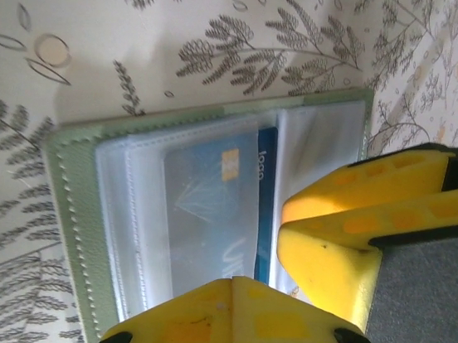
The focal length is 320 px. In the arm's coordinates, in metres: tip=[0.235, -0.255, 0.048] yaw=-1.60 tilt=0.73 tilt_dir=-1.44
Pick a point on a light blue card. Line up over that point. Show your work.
Light blue card: at (207, 217)
Where the gripper would land: (178, 253)
Offset right in the picture ≈ 0.013 m
Offset up in the picture ≈ 0.010 m
Picture right, in the arm's axes = (cos(yaw), sin(yaw)) = (cos(-1.60), sin(-1.60)) = (-0.029, -1.000)
Picture up, in the arm's axes = (-sin(yaw), cos(yaw)) = (1.000, -0.029)
Move = offset right · picture right + offset up · picture up = 0.013 · (-0.029, -1.000) + 0.010 · (1.000, -0.029) = (0.010, -0.013) m
New position = tip + move = (0.235, -0.255) + (0.010, -0.013) = (0.245, -0.268) m
Length of the move = √(0.010² + (-0.013)²) = 0.016 m
Already lined up (within 0.02 m)? 0.016 < 0.02, so yes
